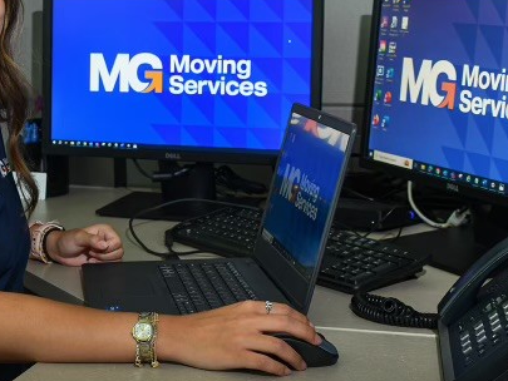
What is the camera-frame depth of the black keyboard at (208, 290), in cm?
144.0
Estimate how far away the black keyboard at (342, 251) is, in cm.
158.4
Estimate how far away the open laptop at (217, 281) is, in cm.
142.4
